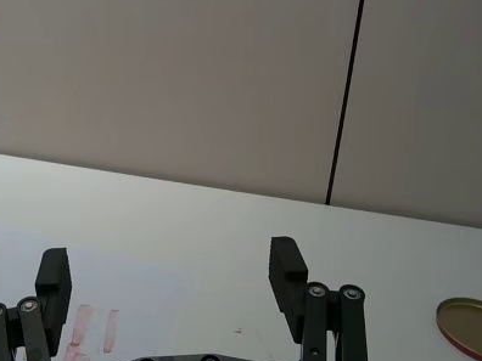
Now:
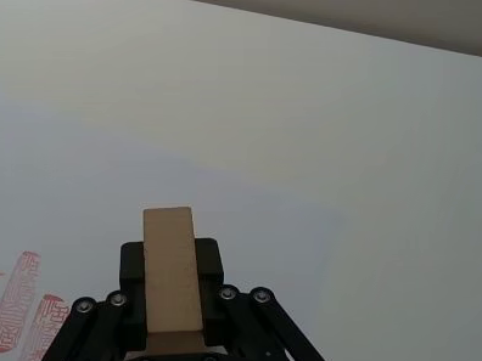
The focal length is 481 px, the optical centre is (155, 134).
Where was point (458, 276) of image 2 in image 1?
[239, 297]
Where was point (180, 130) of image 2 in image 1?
[104, 243]
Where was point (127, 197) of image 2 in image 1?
[76, 275]
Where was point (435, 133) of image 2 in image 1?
[237, 238]
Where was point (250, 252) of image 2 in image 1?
[140, 294]
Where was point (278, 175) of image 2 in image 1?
[155, 261]
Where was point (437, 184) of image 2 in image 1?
[235, 260]
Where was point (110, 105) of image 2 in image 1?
[64, 233]
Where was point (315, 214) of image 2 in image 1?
[173, 277]
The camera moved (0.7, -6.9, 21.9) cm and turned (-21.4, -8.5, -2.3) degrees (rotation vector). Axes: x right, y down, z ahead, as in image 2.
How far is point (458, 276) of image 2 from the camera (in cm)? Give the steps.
Same point in image 1: (239, 297)
Lens distortion: small
Without the rotation = (239, 297) rotated by (21.4, 8.5, 2.3) degrees = (306, 118)
Parallax in y = 118 − 276 = -158 px
Pixels from centre = 118 − 134 = -16 px
Depth = (focal length × move down − pixels from centre × move ahead) ÷ parallax = (481 × (-6.9) − (-16) × 21.9) ÷ (-158) = (-3318.9 − (-350.4)) ÷ (-158) = -2968.5 ÷ (-158) = 18.8 cm
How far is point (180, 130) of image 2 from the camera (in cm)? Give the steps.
Same point in image 1: (104, 243)
Lens distortion: small
Without the rotation = (104, 243) rotated by (21.4, 8.5, 2.3) degrees = (176, 60)
Parallax in y = 60 − 130 = -70 px
Pixels from centre = 60 − 134 = -74 px
Depth = (focal length × move down − pixels from centre × move ahead) ÷ parallax = (481 × (-6.9) − (-74) × 21.9) ÷ (-70) = (-3318.9 − (-1620.6)) ÷ (-70) = -1698.3 ÷ (-70) = 24.3 cm
